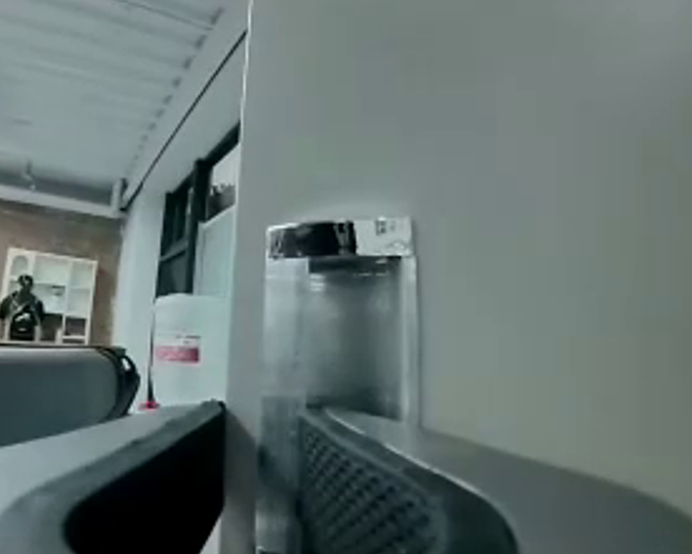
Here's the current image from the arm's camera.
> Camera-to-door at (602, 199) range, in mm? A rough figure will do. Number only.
102
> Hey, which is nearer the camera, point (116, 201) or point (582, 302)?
point (582, 302)
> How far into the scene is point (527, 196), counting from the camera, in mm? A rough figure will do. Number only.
106
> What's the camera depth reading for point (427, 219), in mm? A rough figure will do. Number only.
110
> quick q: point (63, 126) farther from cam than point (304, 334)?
yep
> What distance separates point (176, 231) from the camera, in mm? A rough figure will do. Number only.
3345
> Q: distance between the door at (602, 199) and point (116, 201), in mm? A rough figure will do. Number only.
4658
